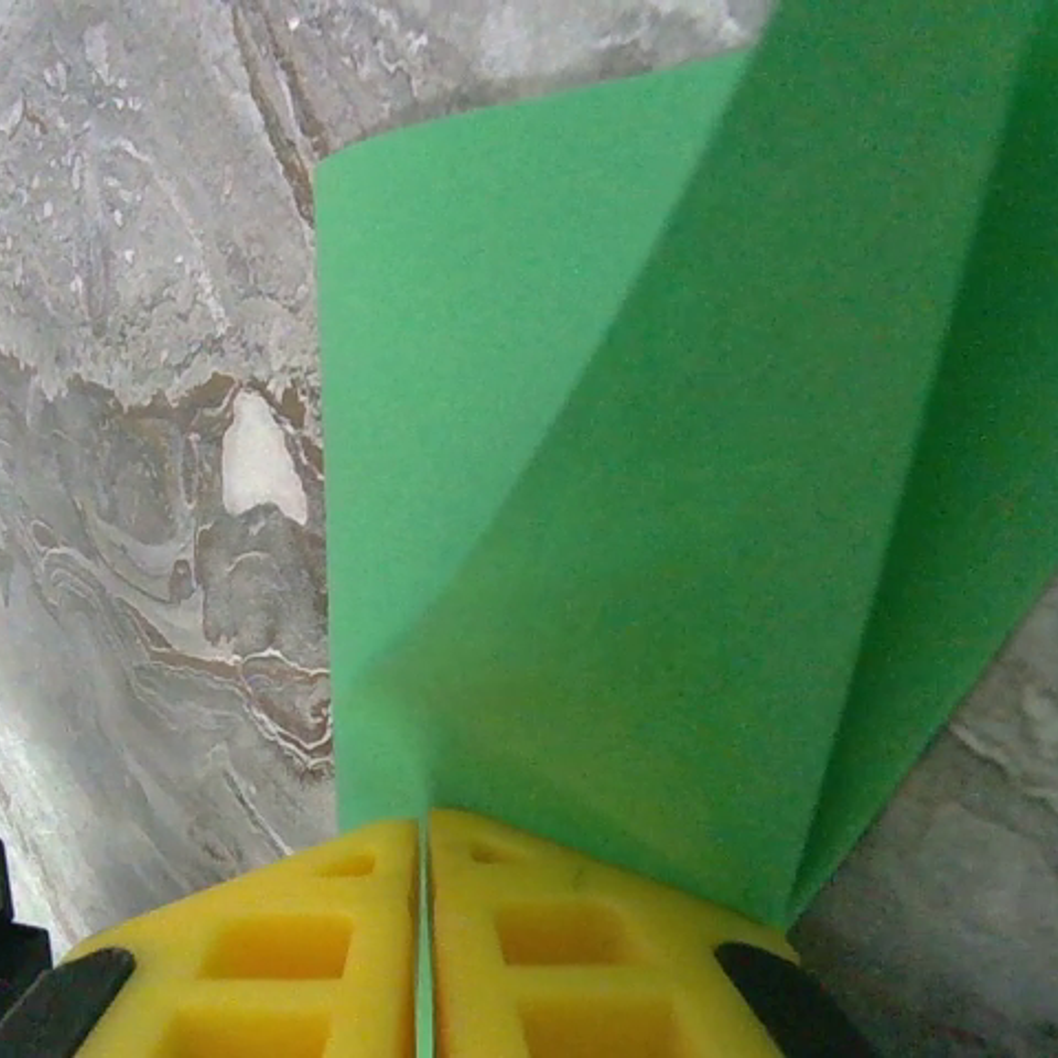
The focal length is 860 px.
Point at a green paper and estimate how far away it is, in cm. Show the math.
Location: (642, 325)
Endpoints: (710, 63), (738, 906)
Apparent span = sqrt((738 - 710)^2 + (906 - 63)^2) = 843 px
Physical span: about 6.4 cm
Depth = focal length * physical span / apparent span = 860 * 6.4 / 843 = 6.5 cm
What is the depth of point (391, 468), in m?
0.09
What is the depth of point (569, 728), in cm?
7.8
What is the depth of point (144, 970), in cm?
6.1
